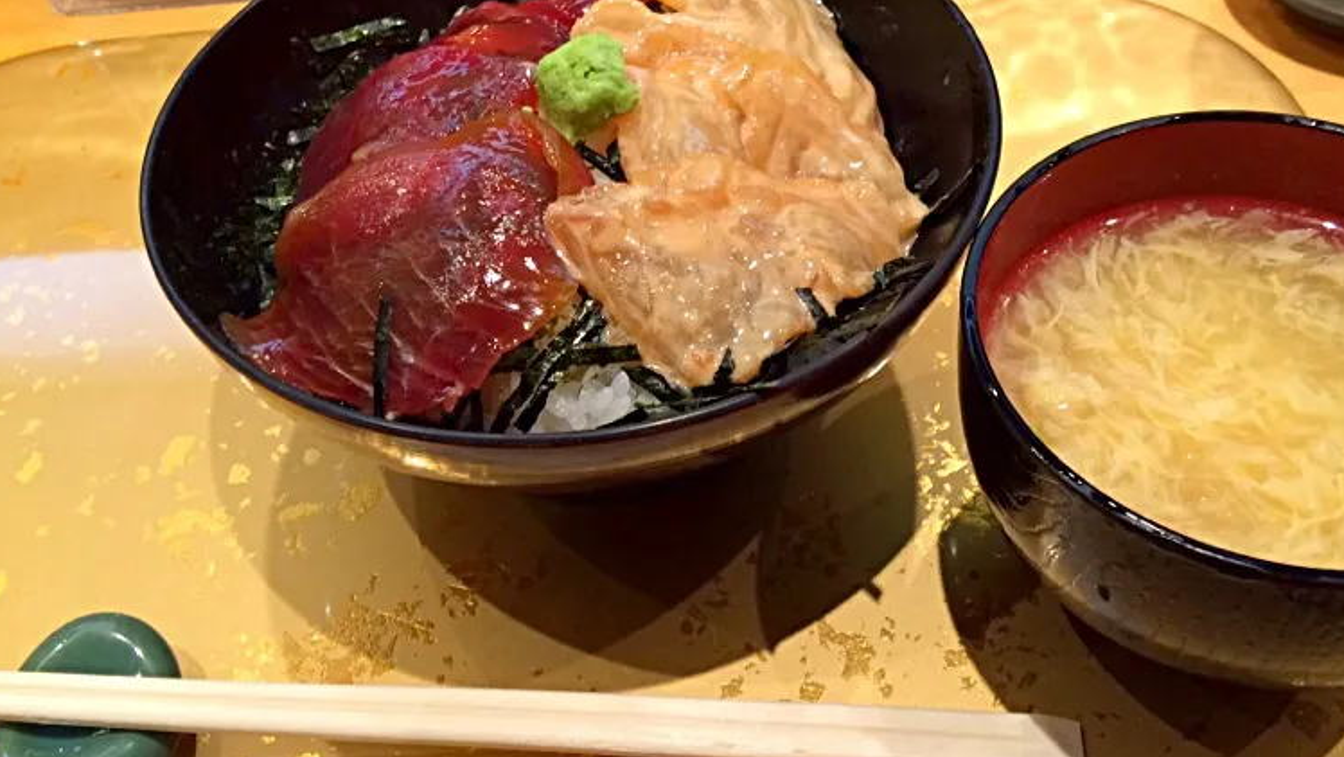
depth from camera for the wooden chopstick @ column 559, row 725 approximately 12.6 in
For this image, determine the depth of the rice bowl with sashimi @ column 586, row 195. approximately 14.0 in
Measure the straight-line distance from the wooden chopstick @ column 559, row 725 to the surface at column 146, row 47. approximately 10.2 in
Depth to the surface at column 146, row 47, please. approximately 19.5 in
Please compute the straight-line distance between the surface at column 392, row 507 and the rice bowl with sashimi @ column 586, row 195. approximately 3.0 in
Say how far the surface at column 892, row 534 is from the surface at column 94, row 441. approximately 6.6 in
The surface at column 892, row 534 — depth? approximately 14.3 in
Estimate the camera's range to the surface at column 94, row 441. approximately 15.2 in
